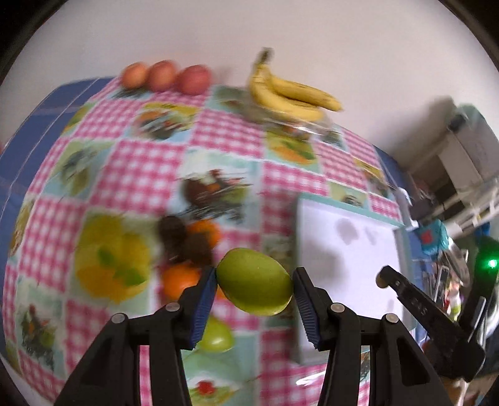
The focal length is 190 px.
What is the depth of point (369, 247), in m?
0.303
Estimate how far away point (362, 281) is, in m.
0.266
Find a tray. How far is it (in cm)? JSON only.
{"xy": [346, 250], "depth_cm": 28.2}
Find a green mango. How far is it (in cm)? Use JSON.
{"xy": [254, 281], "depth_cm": 10.1}
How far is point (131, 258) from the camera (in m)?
0.186
